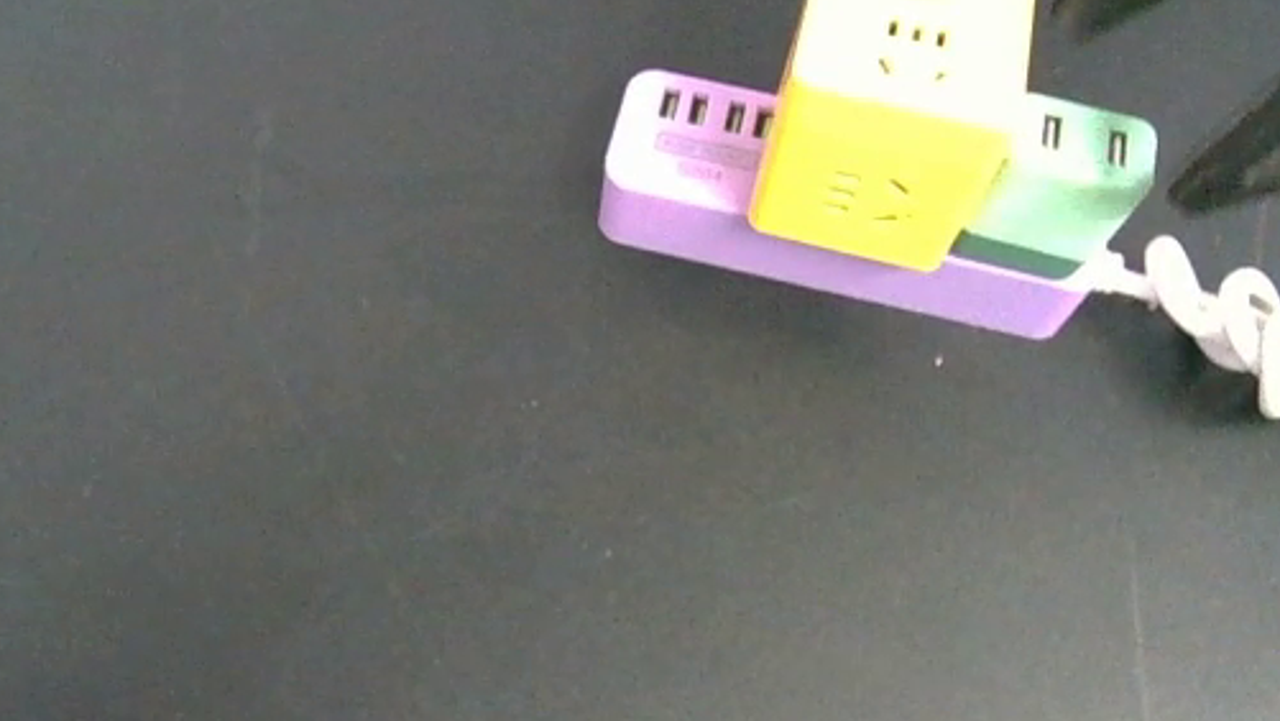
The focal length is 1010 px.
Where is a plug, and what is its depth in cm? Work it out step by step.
Position in the image: (905, 70)
Edges: (786, 76), (1011, 133)
Span in pixels = sqrt((1011 - 786)^2 + (133 - 76)^2) = 232 px
Actual span: about 5.8 cm
Distance = focal length * actual span / span in pixels = 1010 * 5.8 / 232 = 25.2 cm
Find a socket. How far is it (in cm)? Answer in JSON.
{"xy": [680, 180], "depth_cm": 30.9}
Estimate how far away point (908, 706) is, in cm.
28.7
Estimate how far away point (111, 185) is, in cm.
34.7
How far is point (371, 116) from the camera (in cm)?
35.7
